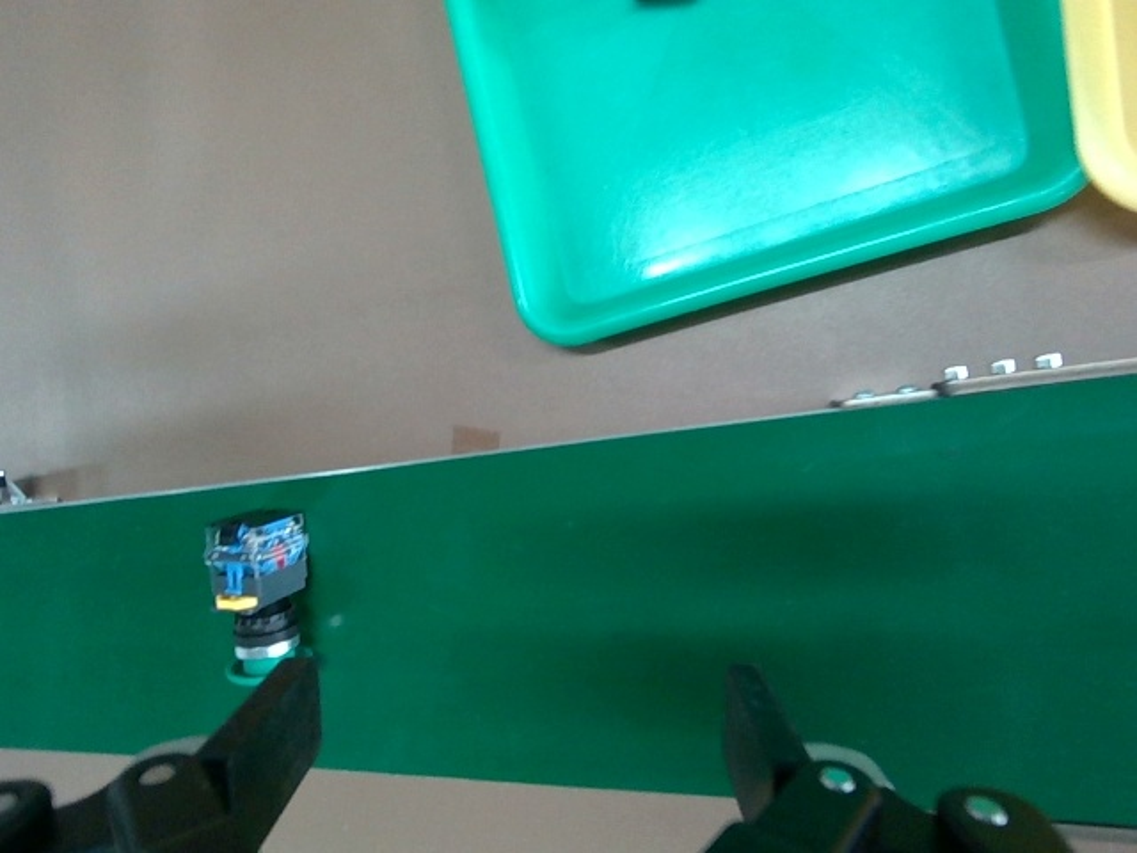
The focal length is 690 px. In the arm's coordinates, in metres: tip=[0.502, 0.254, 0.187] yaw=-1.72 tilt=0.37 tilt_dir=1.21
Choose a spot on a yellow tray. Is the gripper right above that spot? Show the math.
Yellow tray: pixel (1095, 134)
Spot straight below the gripper: (652, 564)
Gap right in the image: about 0.160 m
Gap up in the image: about 0.163 m
Image right, in the arm's axes = (cos(yaw), sin(yaw)) = (cos(-1.72), sin(-1.72)) = (-0.149, -0.989)
Image up, in the arm's axes = (-sin(yaw), cos(yaw)) = (0.989, -0.149)
Move = gap right * image right + gap up * image up = 0.160 * (-0.149, -0.989) + 0.163 * (0.989, -0.149) = (0.137, -0.183) m
New position = tip + move = (0.502, 0.254) + (0.137, -0.183) = (0.639, 0.071) m
Length of the move = sqrt(0.137^2 + (-0.183)^2) = 0.229 m
Lined up (within 0.02 m)? 0.229 >= 0.02, so no
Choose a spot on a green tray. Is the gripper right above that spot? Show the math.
Green tray: pixel (688, 155)
Spot straight below the gripper: (652, 564)
Gap right in the image: about 0.004 m
Gap up in the image: about 0.185 m
Image right, in the arm's axes = (cos(yaw), sin(yaw)) = (cos(-1.72), sin(-1.72)) = (-0.149, -0.989)
Image up, in the arm's axes = (-sin(yaw), cos(yaw)) = (0.989, -0.149)
Move = gap right * image right + gap up * image up = 0.004 * (-0.149, -0.989) + 0.185 * (0.989, -0.149) = (0.182, -0.032) m
New position = tip + move = (0.502, 0.254) + (0.182, -0.032) = (0.684, 0.222) m
Length of the move = sqrt(0.182^2 + (-0.032)^2) = 0.185 m
Lined up (within 0.02 m)? 0.185 >= 0.02, so no
